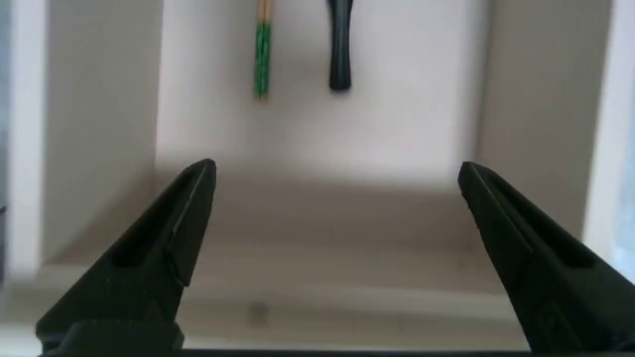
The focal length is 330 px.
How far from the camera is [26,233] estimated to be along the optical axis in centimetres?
22.0

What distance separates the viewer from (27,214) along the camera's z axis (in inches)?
8.64

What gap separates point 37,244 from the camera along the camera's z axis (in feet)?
0.72

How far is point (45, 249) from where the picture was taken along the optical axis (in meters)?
0.22

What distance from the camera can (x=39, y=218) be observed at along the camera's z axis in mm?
217

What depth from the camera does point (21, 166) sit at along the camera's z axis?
0.710ft
